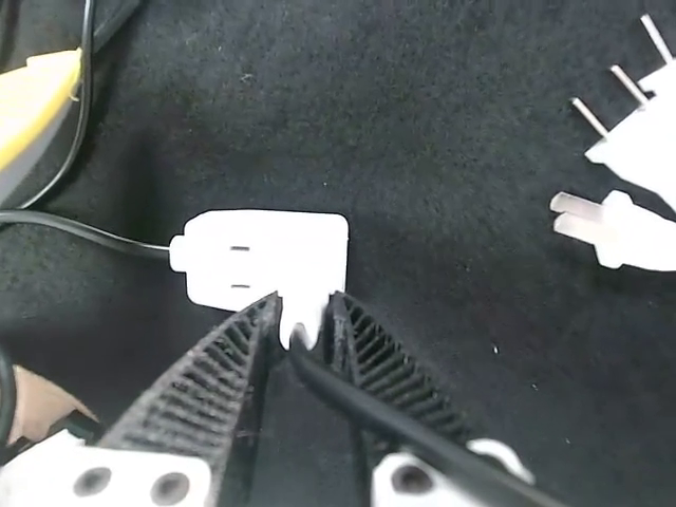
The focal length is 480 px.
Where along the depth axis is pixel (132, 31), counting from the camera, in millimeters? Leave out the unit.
157

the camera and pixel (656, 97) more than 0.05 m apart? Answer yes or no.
yes

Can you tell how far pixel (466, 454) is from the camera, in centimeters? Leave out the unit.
7.7

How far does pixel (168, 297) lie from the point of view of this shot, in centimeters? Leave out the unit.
17.0

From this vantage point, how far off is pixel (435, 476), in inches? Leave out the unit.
3.0

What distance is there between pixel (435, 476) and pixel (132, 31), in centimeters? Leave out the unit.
15.7

